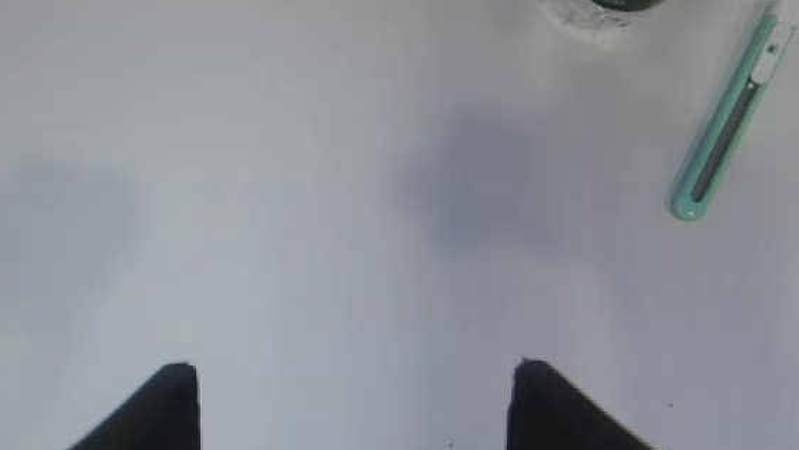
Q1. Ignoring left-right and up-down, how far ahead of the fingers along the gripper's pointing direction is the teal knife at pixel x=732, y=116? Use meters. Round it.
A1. The teal knife at pixel x=732, y=116 lies ahead of the gripper tips, along the gripper axis, by 0.25 m.

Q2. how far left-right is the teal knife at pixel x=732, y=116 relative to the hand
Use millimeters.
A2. The arm's lateral step to align the jaws with the teal knife at pixel x=732, y=116 is 190 mm to the right.

